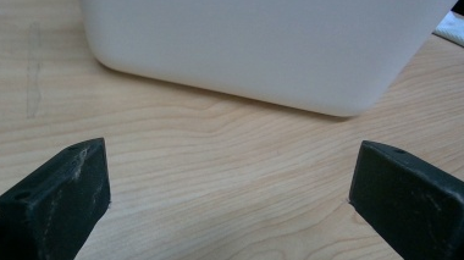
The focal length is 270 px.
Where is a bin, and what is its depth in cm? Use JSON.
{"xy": [264, 50], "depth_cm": 18.3}
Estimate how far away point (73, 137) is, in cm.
17.5
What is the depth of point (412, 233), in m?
0.071
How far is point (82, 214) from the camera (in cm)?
7.7
